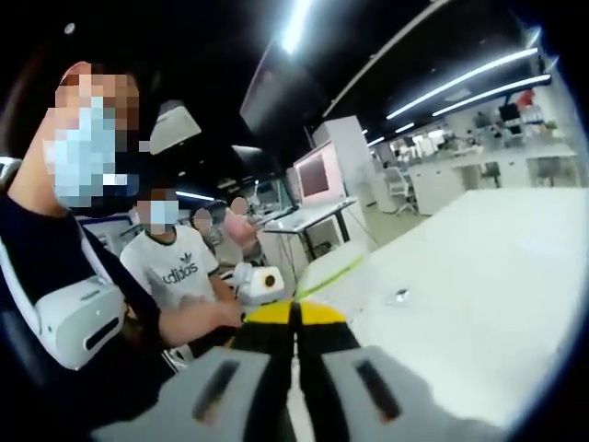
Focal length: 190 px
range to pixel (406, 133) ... 4.29 metres
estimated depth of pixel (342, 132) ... 4.43 metres
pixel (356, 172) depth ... 4.43 metres
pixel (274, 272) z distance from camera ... 0.33 metres
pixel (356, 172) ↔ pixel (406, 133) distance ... 1.99 metres
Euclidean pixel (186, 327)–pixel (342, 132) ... 4.99 metres
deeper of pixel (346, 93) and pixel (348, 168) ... Pixel (348, 168)
